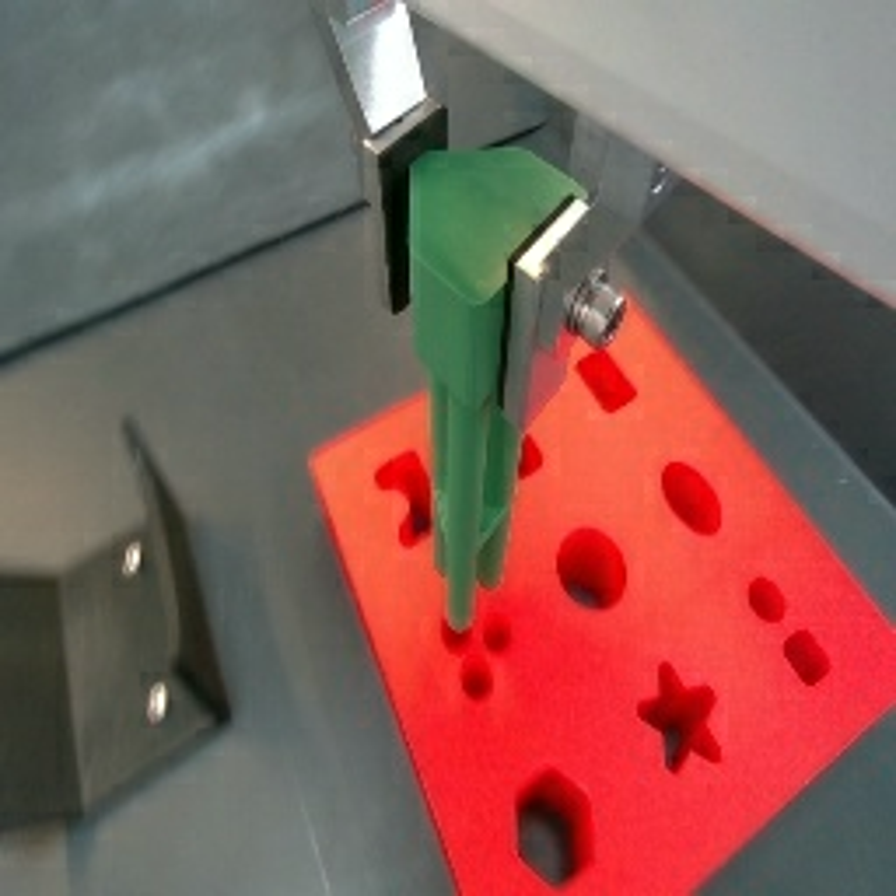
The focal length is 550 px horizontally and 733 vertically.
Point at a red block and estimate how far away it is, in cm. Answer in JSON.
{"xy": [670, 652], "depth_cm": 26.0}
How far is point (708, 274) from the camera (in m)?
0.428
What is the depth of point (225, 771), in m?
0.287
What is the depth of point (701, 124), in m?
0.068
